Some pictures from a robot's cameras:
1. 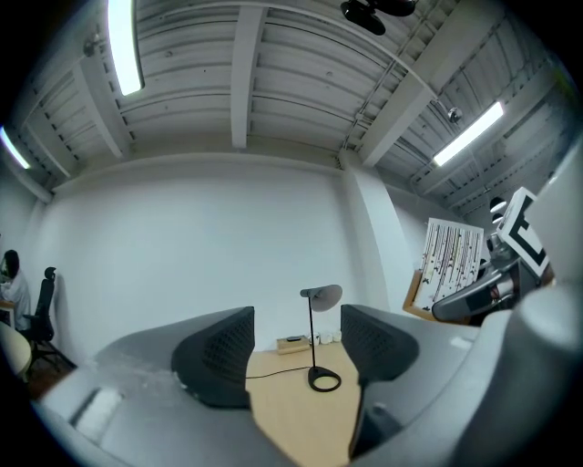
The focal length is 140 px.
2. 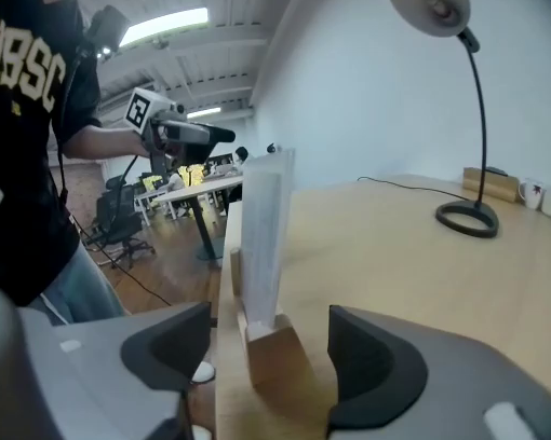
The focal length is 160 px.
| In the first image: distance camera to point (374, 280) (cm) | 116.0 |
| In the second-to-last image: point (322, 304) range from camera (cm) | 55.5 |
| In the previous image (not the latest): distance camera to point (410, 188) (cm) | 211.7 |
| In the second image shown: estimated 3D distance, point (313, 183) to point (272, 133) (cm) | 185.4 |
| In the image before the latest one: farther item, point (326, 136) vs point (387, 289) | point (326, 136) |
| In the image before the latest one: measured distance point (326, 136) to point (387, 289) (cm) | 188.2 |
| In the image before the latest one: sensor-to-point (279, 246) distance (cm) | 117.3 |
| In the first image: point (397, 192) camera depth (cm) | 197.0 |
